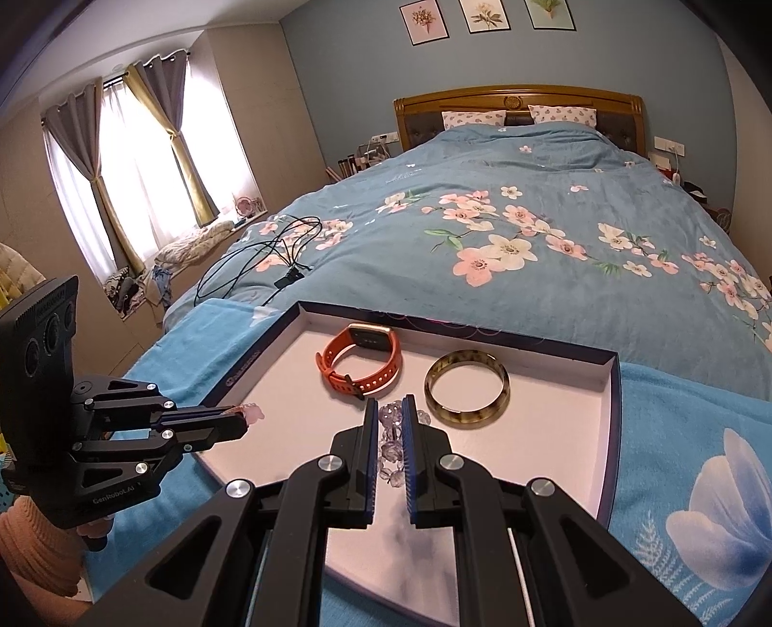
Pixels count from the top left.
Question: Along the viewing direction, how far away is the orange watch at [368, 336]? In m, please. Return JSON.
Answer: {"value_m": 0.250}

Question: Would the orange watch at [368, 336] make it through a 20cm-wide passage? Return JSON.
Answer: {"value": true}

